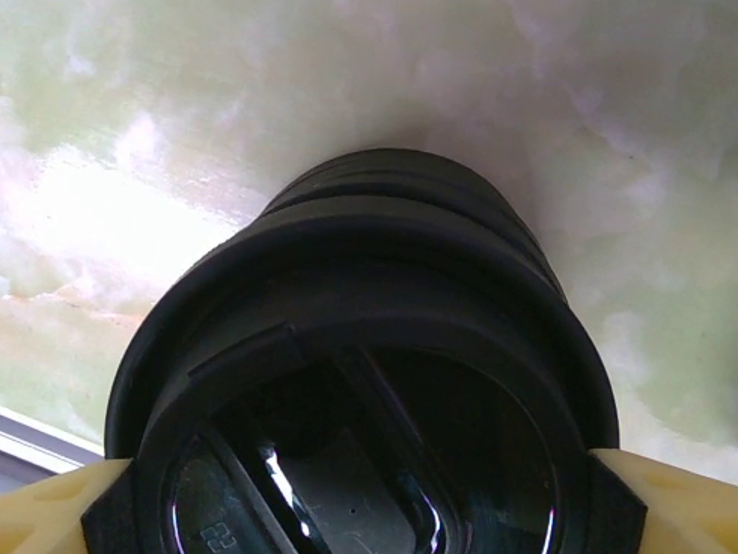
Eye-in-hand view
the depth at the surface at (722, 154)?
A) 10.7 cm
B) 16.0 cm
B)

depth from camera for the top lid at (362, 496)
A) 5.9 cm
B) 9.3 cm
B)

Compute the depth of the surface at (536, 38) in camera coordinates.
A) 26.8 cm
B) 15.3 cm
B)

